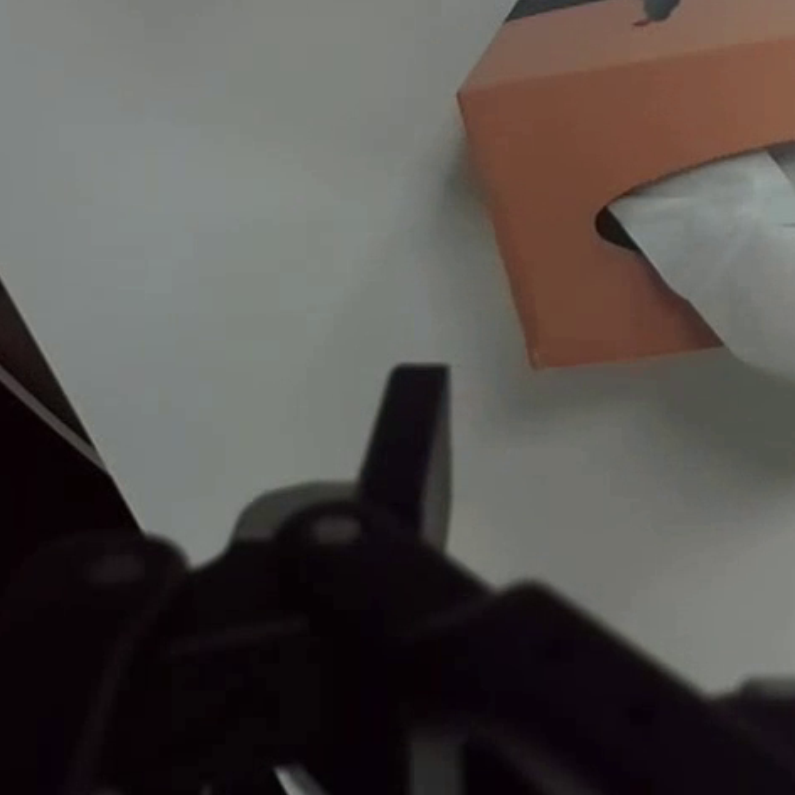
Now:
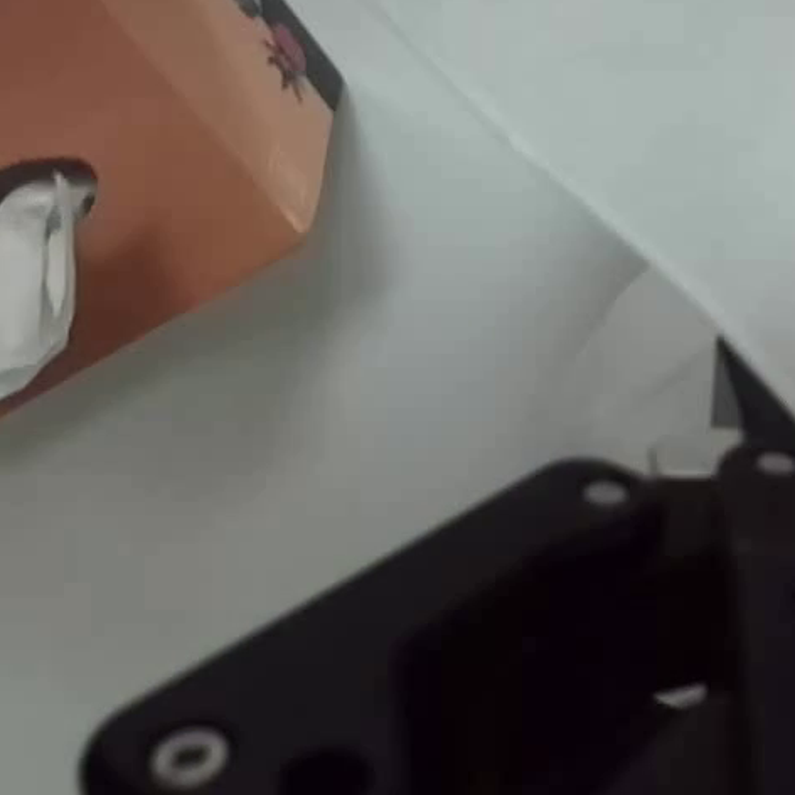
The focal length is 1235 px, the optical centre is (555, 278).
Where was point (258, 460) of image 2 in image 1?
[776, 471]
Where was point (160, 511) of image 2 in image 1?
[656, 481]
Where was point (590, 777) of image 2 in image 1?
on the gripper
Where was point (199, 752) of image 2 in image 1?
on the gripper
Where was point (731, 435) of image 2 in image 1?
on the gripper
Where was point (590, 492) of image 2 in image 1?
on the gripper
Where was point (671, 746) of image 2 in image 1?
on the gripper
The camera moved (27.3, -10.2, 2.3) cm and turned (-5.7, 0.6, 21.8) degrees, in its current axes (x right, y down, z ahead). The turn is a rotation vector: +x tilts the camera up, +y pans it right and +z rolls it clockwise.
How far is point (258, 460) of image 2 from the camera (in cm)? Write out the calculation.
Same point in image 1: (776, 471)
Lens distortion: small
With the camera's turn undone = (776, 471) rotated by (5.7, -0.6, -21.8) degrees = (794, 257)
Parallax in x = 794 − 258 = 536 px
Pixels from centre = 794 − 555 = 239 px
Depth = (focal length × move right − pixels from centre × move ahead) ÷ parallax = (1235 × 27.3 − 239 × 2.3) ÷ 536 = (33715.5 − 549.7) ÷ 536 = 33165.8 ÷ 536 = 61.9 cm
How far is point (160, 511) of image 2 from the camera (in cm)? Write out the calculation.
Same point in image 1: (656, 481)
Lens distortion: small
With the camera's turn undone = (656, 481) rotated by (5.7, -0.6, -21.8) degrees = (687, 310)
Parallax in x = 687 − 160 = 527 px
Pixels from centre = 687 − 555 = 132 px
Depth = (focal length × move right − pixels from centre × move ahead) ÷ parallax = (1235 × 27.3 − 132 × 2.3) ÷ 527 = (33715.5 − 303.6) ÷ 527 = 33411.9 ÷ 527 = 63.4 cm
